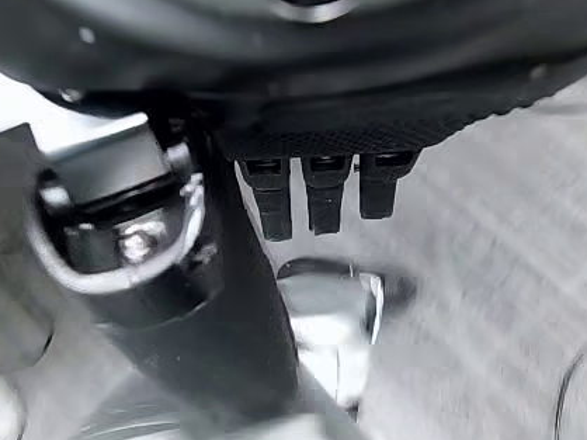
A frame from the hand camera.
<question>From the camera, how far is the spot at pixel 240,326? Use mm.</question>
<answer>80 mm or so.</answer>
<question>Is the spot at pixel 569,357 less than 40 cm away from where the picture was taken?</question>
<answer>no</answer>
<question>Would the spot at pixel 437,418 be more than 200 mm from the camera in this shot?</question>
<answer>yes</answer>
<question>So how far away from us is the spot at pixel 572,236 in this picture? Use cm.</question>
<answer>Depth: 57.6 cm.</answer>
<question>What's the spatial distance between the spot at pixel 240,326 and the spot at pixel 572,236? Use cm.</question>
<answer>62.0 cm</answer>
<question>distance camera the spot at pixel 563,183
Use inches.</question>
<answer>Around 23.3 in.</answer>
